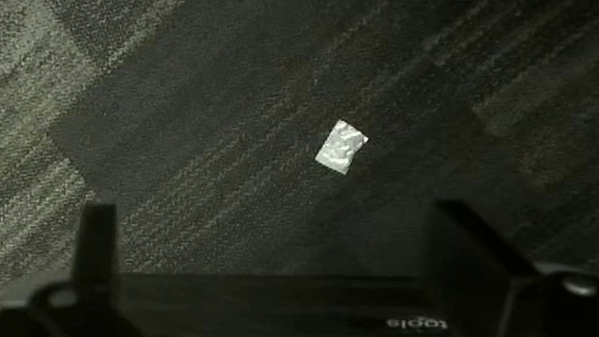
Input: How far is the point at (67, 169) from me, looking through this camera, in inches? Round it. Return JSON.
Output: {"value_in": 48}
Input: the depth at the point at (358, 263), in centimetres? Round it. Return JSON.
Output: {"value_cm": 120}
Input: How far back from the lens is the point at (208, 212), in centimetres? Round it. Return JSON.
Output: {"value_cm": 120}
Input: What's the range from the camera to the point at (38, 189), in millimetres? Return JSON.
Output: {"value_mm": 1231}
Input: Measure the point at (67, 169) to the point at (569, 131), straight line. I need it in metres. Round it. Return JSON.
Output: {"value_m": 0.81}
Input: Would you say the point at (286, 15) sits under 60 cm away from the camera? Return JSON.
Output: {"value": false}
